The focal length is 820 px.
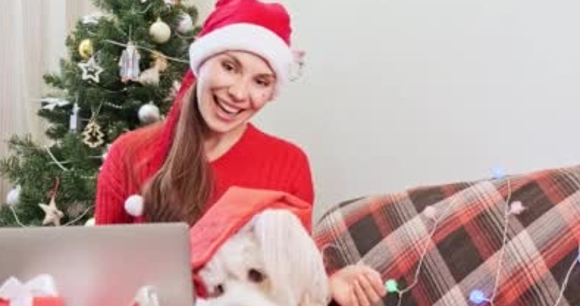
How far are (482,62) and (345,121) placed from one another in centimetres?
57

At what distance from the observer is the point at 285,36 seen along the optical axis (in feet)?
5.42

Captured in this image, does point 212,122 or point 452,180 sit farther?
point 452,180

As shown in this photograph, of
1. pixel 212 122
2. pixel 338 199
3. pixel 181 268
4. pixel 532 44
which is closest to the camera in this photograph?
pixel 181 268

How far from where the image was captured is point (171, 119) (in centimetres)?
161

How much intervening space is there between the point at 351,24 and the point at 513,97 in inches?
28.0

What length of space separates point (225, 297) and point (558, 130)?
1.45 meters

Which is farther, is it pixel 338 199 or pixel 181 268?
pixel 338 199

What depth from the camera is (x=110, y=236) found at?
0.78 m

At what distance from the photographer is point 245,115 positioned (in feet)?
5.12

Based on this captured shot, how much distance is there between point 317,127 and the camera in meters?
2.92

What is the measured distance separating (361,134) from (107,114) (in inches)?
32.7

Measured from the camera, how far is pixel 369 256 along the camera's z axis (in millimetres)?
1921

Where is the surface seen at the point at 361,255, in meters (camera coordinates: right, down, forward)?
(0.17, 0.24, 1.94)

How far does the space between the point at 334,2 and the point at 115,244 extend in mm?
2219

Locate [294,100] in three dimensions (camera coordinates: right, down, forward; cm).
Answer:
(2, -19, 301)

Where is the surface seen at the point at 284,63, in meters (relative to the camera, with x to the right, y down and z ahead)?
(-0.01, -0.17, 1.59)

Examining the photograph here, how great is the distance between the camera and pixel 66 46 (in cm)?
273

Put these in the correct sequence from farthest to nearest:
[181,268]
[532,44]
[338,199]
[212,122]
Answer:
1. [338,199]
2. [532,44]
3. [212,122]
4. [181,268]

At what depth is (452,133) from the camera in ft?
8.09

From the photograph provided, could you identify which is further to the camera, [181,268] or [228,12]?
[228,12]

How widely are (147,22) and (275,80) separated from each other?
1008mm

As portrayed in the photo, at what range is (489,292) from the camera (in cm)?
172
